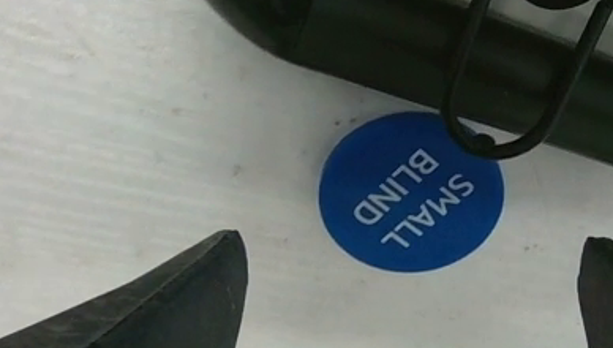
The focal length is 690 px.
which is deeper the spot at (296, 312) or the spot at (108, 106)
the spot at (296, 312)
